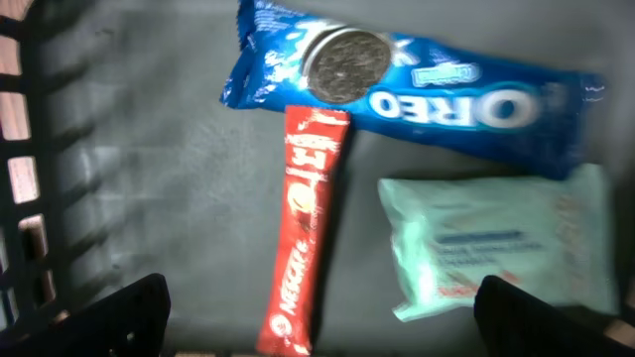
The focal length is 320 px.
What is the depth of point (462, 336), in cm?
21.0
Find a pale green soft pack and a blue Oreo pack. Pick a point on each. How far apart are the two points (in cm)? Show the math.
Pale green soft pack: pixel (496, 243), depth ≈ 17.8 cm
Blue Oreo pack: pixel (447, 99), depth ≈ 16.9 cm
Offset in the image plane ≈ 8.3 cm
Depth offset = 17.8 - 16.9 = 0.9 cm
Straight-line distance = √(offset in the image plane² + depth offset²) = √(8.3² + 0.9²) = 8.3 cm
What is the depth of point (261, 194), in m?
0.20
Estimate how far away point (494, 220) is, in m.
0.18
